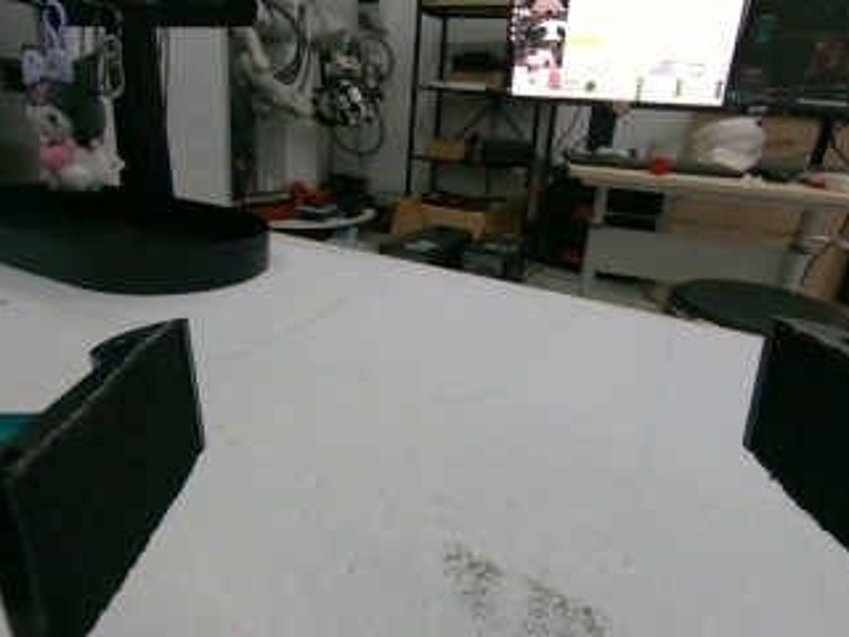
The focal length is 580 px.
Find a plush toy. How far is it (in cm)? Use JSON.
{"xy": [65, 112], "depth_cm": 48.9}
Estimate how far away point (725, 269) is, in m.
1.75
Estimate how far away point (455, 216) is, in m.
2.62
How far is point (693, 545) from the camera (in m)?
0.19
